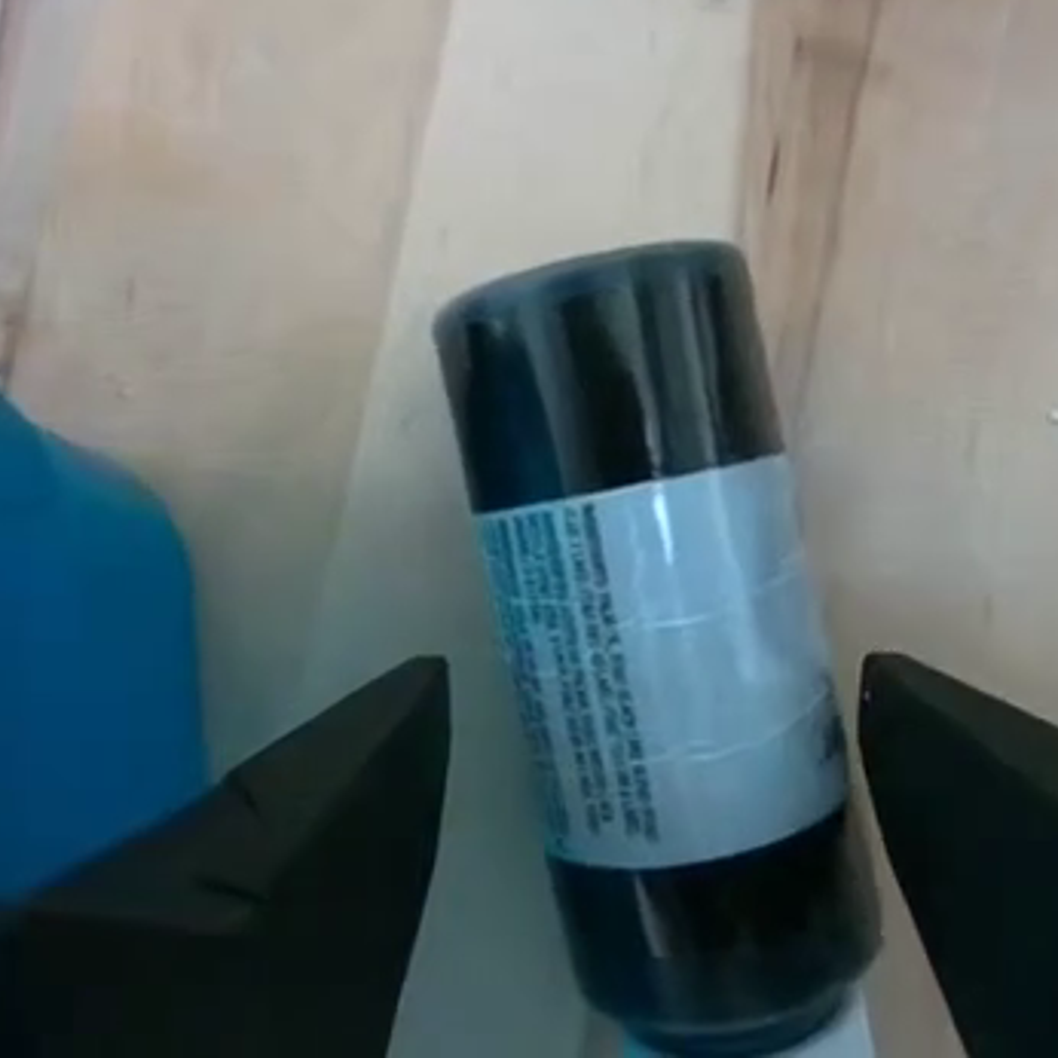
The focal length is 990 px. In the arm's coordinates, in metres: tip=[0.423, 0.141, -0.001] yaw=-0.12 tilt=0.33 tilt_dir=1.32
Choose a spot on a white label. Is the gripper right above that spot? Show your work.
White label: pixel (646, 573)
Where the gripper would land: (662, 688)
Offset right in the picture ≈ -0.004 m
Offset up in the picture ≈ 0.015 m
Picture right, in the arm's axes = (cos(yaw), sin(yaw)) = (cos(-0.12), sin(-0.12)) = (0.993, -0.120)
Picture up, in the arm's axes = (-sin(yaw), cos(yaw)) = (0.120, 0.993)
Move = offset right × picture right + offset up × picture up = -0.004 × (0.993, -0.120) + 0.015 × (0.120, 0.993) = (-0.002, 0.015) m
Goal = tip + move = (0.423, 0.141) + (-0.002, 0.015) = (0.421, 0.156) m
Length of the move = √((-0.002)² + 0.015²) = 0.015 m
Lined up (within 0.02 m)? 0.015 < 0.02, so yes
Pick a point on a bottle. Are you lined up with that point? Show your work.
Bottle: pixel (600, 350)
Where the gripper would land: (662, 688)
Offset right in the picture ≈ -0.008 m
Offset up in the picture ≈ 0.033 m
Picture right, in the arm's axes = (cos(yaw), sin(yaw)) = (cos(-0.12), sin(-0.12)) = (0.993, -0.120)
Picture up, in the arm's axes = (-sin(yaw), cos(yaw)) = (0.120, 0.993)
Move = offset right × picture right + offset up × picture up = -0.008 × (0.993, -0.120) + 0.033 × (0.120, 0.993) = (-0.004, 0.034) m
Goal = tip + move = (0.423, 0.141) + (-0.004, 0.034) = (0.419, 0.175) m
Length of the move = √((-0.004)² + 0.034²) = 0.034 m
Lined up (within 0.02 m)? 0.034 ≥ 0.02, so no
